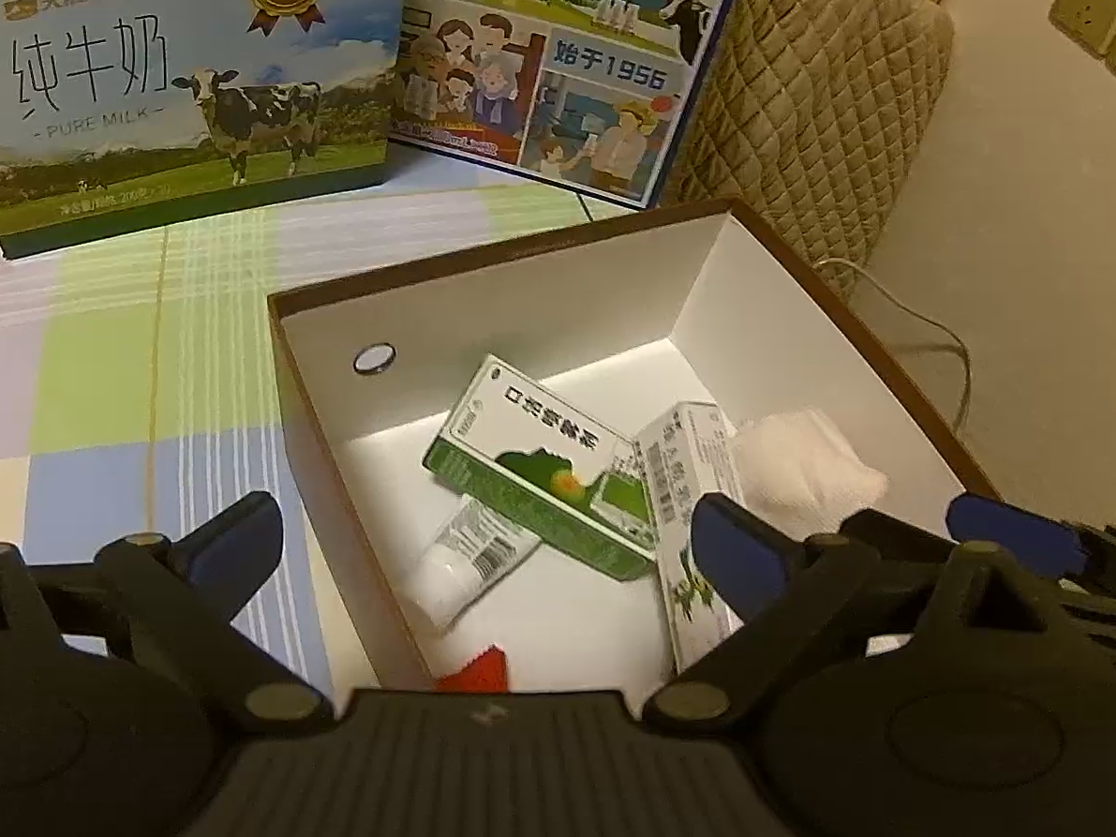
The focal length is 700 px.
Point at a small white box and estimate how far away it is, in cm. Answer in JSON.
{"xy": [686, 449], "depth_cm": 29.1}
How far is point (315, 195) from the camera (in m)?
0.465
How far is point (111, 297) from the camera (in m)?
0.379
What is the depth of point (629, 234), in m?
0.326
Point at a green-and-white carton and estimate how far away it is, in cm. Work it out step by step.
Location: (545, 466)
Edges: (452, 409), (656, 536)
Size in pixels = √((656 - 452)² + (536 - 409)²) = 240 px
Real size ≈ 10.9 cm
Distance = focal length · real size / size in pixels = 700 · 10.9 / 240 = 31.8 cm
